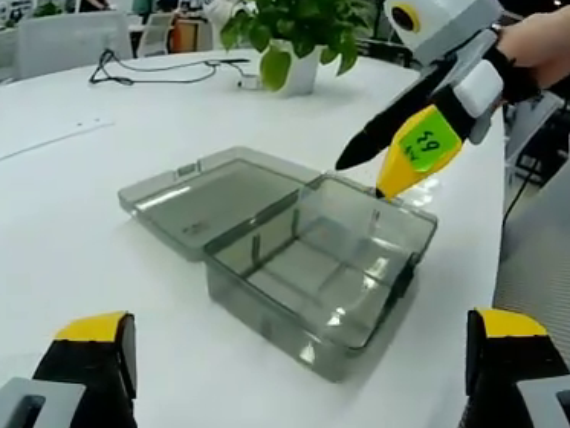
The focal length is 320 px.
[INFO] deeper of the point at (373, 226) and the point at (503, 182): the point at (503, 182)
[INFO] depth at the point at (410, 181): 15 cm
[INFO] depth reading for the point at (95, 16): 86 cm
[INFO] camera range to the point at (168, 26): 258 cm
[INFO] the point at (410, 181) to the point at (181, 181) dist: 22 cm
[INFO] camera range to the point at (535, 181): 226 cm
